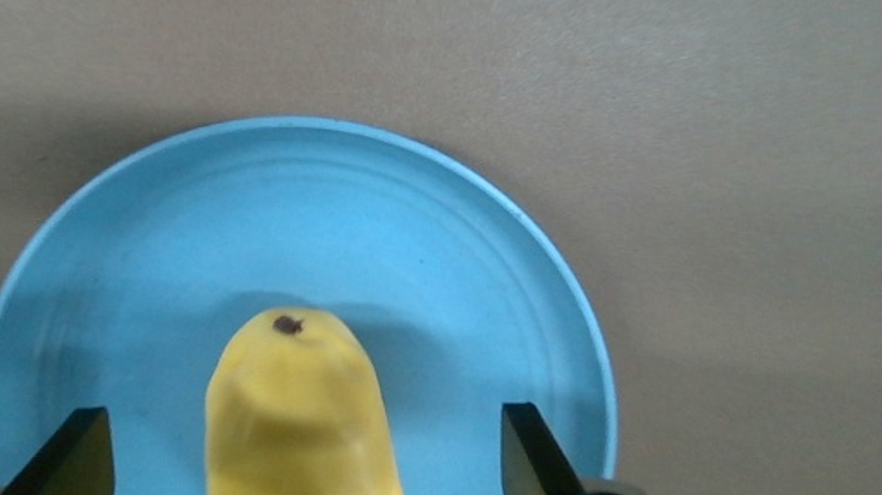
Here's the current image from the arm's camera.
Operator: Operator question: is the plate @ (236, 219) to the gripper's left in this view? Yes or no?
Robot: yes
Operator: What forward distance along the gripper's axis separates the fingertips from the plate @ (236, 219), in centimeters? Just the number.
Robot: 4.9
